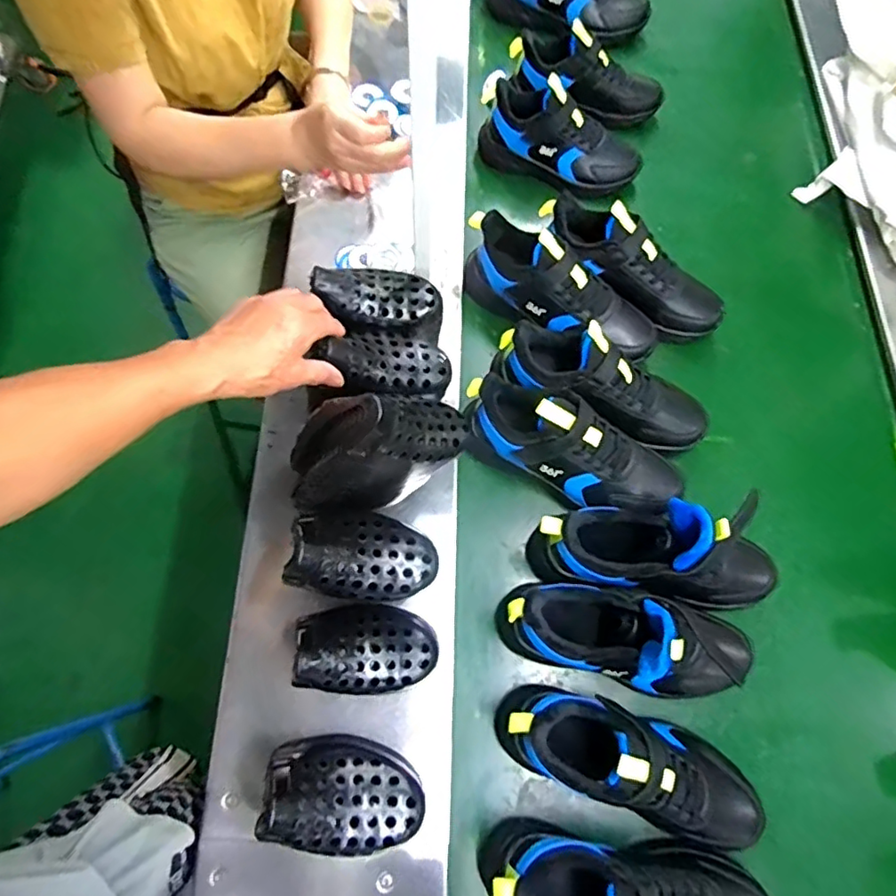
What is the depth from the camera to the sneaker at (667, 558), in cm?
60.9
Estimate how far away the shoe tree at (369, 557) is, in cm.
52.9
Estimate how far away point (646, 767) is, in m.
0.51
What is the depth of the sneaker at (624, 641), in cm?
57.8
